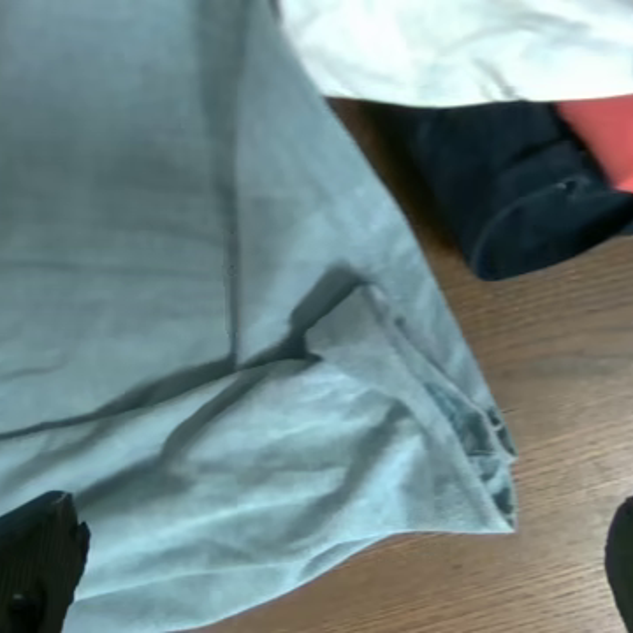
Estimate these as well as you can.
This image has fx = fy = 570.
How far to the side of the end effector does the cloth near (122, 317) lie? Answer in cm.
left by 9
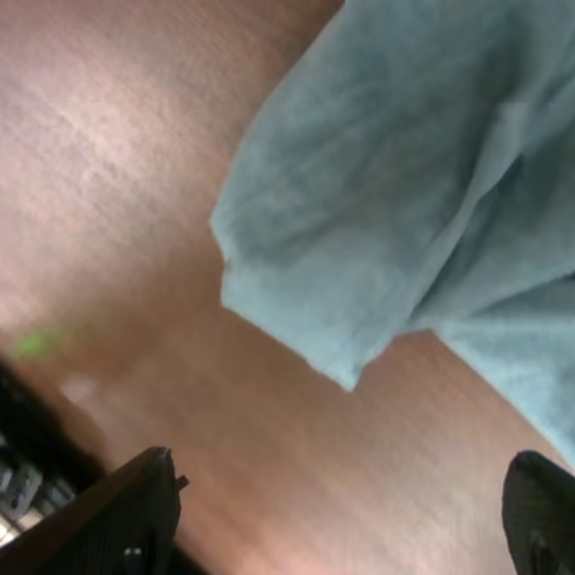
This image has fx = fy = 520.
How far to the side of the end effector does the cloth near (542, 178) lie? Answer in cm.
right by 7
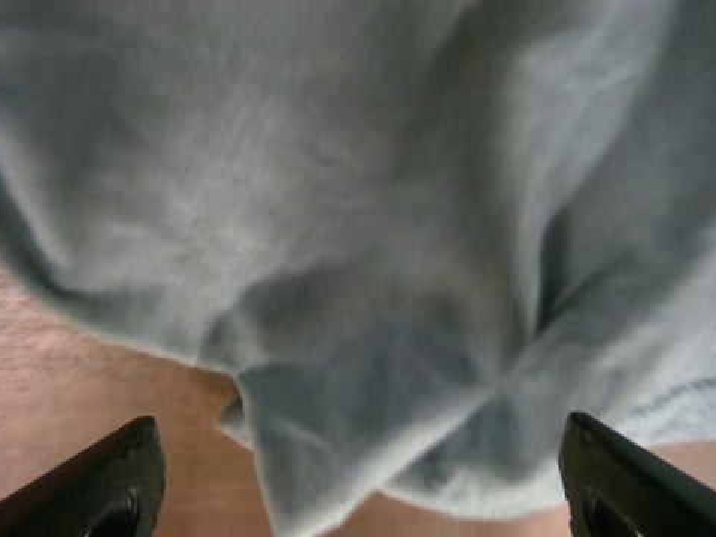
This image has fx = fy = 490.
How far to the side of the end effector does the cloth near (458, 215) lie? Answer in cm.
right by 2
